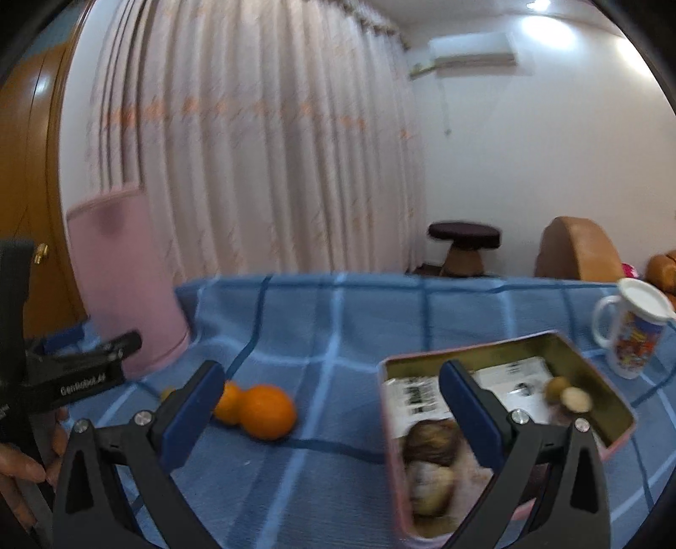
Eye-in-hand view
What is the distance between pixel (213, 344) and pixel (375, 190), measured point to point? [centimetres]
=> 179.6 centimetres
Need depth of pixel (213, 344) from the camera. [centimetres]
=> 29.1 centimetres
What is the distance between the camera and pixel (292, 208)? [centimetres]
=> 132.0 centimetres
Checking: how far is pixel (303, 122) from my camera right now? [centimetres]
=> 113.0 centimetres
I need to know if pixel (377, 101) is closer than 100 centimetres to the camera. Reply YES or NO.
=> NO
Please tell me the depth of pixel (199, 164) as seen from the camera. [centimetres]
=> 85.6 centimetres
